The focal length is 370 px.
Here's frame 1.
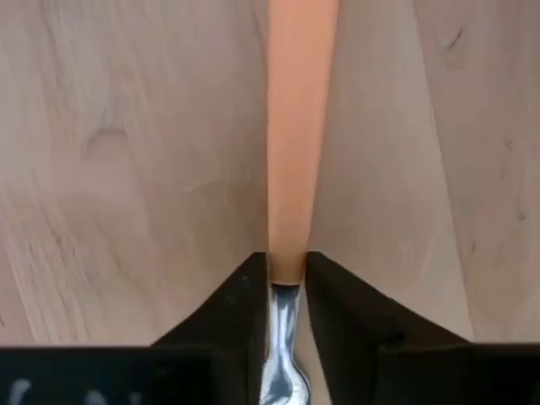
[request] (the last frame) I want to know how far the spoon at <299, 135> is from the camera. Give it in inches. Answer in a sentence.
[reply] The distance between the lens and the spoon at <299, 135> is 3.7 inches.
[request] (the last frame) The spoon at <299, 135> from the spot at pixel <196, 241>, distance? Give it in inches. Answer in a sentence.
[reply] The distance from the spoon at <299, 135> to the spot at pixel <196, 241> is 1.8 inches.
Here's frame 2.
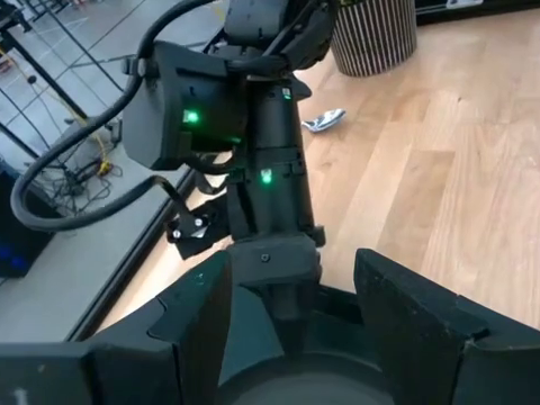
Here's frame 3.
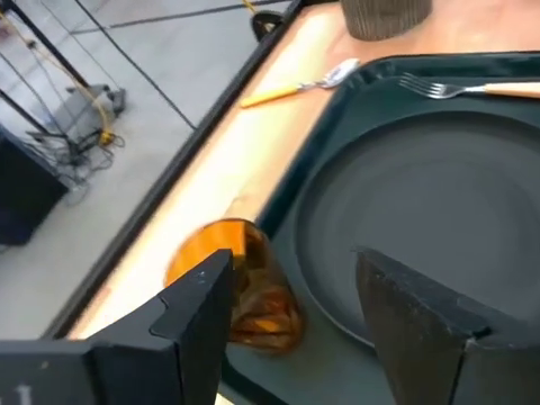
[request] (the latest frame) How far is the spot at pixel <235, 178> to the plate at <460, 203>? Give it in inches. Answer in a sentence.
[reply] From the spot at pixel <235, 178> to the plate at <460, 203> it is 11.3 inches.
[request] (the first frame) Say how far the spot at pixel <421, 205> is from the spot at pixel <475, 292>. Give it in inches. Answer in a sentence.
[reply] The real-world distance between the spot at pixel <421, 205> and the spot at pixel <475, 292> is approximately 1.3 inches.
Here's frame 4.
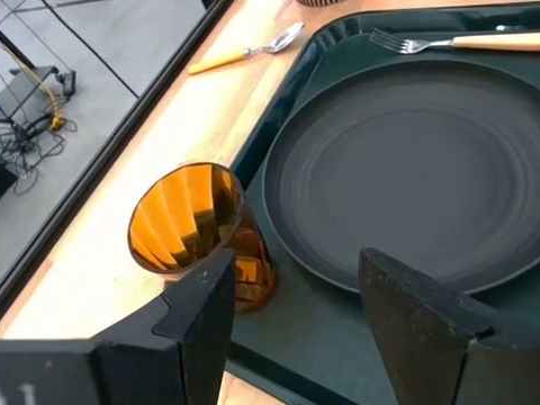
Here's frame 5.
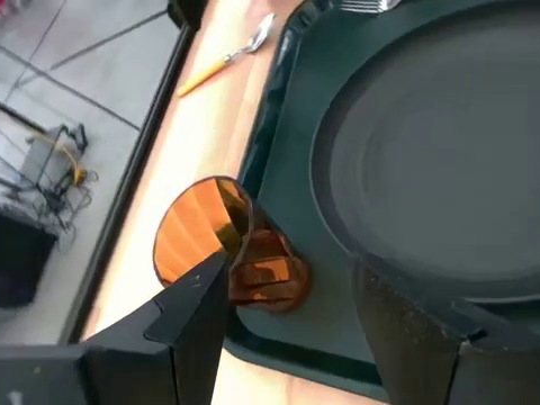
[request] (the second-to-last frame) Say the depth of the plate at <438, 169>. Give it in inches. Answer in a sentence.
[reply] The plate at <438, 169> appears at a camera distance of 13.4 inches.
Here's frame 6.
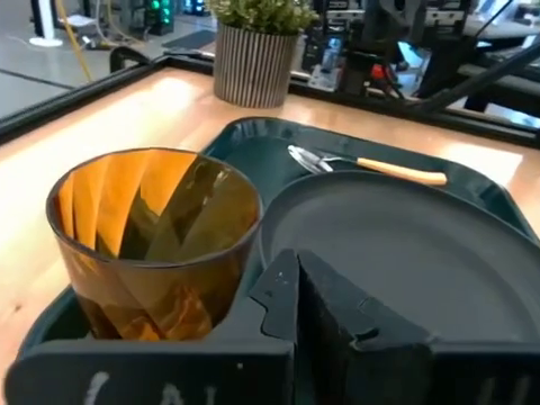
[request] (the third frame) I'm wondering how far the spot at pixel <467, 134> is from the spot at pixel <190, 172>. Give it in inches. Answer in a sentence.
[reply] Measured in 3D, the distance from the spot at pixel <190, 172> to the spot at pixel <467, 134> is 14.6 inches.
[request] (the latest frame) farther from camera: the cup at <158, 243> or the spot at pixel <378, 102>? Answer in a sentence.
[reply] In terms of distance to the camera, between the cup at <158, 243> and the spot at pixel <378, 102> the larger belongs to the spot at pixel <378, 102>.
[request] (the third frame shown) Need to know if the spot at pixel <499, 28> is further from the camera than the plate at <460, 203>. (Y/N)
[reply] Y
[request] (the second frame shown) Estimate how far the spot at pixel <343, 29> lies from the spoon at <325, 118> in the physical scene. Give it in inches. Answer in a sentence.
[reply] As the crow flies, the spoon at <325, 118> to the spot at pixel <343, 29> is 5.2 inches.
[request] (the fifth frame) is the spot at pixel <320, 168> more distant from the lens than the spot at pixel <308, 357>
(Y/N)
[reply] Y
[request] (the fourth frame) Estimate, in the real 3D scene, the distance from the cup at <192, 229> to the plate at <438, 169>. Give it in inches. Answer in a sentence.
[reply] The segment joining the cup at <192, 229> and the plate at <438, 169> has a length of 9.1 inches.
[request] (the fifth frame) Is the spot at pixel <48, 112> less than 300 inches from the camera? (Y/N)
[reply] Y
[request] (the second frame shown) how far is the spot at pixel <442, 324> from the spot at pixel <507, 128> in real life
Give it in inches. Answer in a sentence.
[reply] The spot at pixel <442, 324> lies at a distance from the spot at pixel <507, 128> of about 17.7 inches.
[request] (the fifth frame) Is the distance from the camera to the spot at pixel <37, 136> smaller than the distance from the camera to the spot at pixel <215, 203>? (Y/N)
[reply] N
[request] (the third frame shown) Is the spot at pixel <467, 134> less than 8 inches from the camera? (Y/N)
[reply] N
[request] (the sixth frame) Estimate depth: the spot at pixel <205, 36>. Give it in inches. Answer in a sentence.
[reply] The range from the camera to the spot at pixel <205, 36> is 204.5 inches.
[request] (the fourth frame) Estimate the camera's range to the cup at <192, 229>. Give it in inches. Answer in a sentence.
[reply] The distance between the lens and the cup at <192, 229> is 12.7 inches.
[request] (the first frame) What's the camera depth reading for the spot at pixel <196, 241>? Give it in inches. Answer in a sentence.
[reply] From the lens, the spot at pixel <196, 241> is about 4.4 inches away.
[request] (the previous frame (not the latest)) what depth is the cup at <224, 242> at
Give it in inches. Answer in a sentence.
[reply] The estimated depth of the cup at <224, 242> from the camera is 12.0 inches.
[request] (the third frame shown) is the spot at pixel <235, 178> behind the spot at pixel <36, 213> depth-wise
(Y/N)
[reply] N
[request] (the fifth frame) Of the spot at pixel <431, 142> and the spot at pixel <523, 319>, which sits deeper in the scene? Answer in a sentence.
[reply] Between the spot at pixel <523, 319> and the spot at pixel <431, 142>, the one that lies farther from the camera is the spot at pixel <431, 142>.
